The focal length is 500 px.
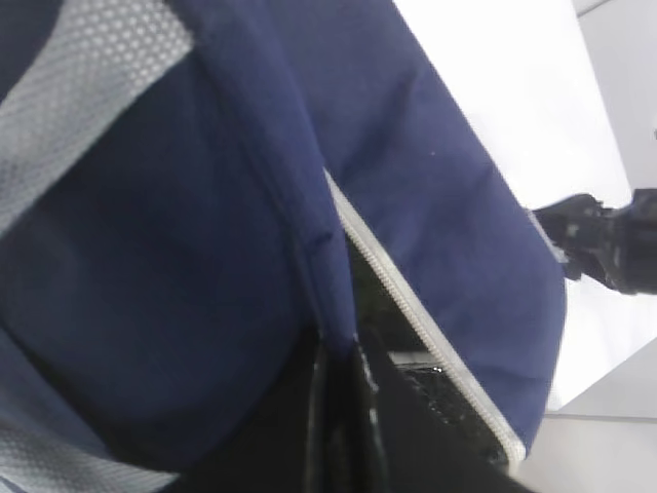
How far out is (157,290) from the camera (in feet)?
0.365

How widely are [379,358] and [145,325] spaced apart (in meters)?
0.052

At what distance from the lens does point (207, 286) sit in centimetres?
11.4

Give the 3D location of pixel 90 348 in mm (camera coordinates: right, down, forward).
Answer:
(-51, 25, 109)

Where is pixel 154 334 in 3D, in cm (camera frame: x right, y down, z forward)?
(-3.8, 2.3, 11.2)

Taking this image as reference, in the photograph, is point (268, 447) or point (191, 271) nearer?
point (268, 447)

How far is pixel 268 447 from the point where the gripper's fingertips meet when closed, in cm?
4.6

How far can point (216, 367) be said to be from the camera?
0.385ft

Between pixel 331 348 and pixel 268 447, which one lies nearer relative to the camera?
pixel 268 447

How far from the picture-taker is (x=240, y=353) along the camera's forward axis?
0.118 meters

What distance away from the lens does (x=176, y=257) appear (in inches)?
4.39

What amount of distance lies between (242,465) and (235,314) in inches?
1.90

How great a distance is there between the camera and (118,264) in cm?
10.8

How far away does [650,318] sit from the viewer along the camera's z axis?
2.267 ft

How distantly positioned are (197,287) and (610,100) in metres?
0.887

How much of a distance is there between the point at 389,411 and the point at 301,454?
0.018 m

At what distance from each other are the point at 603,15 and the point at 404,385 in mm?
909

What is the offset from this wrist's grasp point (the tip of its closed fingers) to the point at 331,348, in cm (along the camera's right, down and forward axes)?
(-0.2, -1.1, -1.6)

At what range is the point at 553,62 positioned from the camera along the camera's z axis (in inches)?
25.71

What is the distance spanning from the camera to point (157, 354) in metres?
0.113

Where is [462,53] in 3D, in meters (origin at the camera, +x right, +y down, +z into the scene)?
(0.135, -0.177, 0.513)

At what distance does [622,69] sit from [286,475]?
3.008 feet
